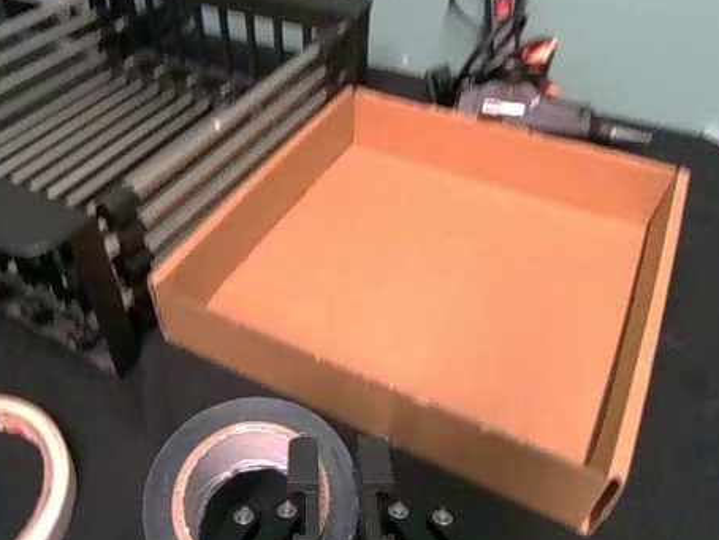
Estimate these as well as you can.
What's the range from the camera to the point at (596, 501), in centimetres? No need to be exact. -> Roughly 22 cm.
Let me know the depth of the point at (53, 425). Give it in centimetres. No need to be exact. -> Looks like 25 cm.
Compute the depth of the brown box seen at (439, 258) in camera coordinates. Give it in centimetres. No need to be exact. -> That's 34 cm.
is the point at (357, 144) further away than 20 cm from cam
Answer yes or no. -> yes
